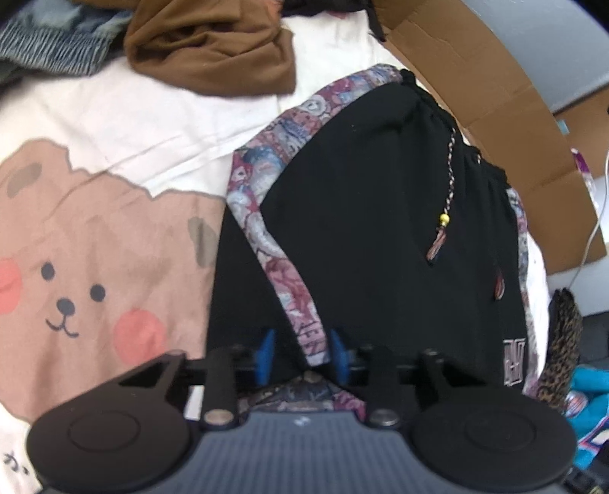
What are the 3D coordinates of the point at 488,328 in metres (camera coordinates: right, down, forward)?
(0.258, 0.086, 0.321)

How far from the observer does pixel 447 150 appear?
0.326 meters

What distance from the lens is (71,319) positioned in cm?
11.4

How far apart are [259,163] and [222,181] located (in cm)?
3.6

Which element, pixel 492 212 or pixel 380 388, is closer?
pixel 380 388

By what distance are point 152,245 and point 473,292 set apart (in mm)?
356

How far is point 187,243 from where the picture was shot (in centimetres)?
15.9

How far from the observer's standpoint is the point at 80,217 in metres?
0.127

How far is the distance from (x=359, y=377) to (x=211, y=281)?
4.23 inches

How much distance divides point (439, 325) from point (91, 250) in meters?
0.316

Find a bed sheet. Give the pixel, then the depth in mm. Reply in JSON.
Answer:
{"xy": [114, 125], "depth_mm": 145}

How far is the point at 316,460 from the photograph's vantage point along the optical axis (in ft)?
0.148

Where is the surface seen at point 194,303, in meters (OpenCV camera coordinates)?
(-0.063, 0.021, 0.155)

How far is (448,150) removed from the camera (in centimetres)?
32.8

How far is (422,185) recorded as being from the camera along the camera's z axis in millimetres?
310

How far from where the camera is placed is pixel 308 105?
24.1 centimetres

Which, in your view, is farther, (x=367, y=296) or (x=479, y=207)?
(x=479, y=207)

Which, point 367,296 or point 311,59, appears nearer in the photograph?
point 367,296
